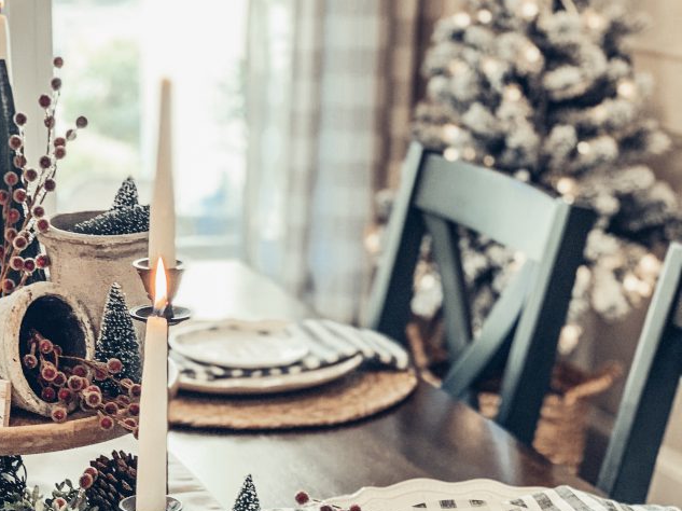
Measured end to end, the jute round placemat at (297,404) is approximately 28.6 cm.
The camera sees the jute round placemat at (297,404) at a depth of 231.4 cm.
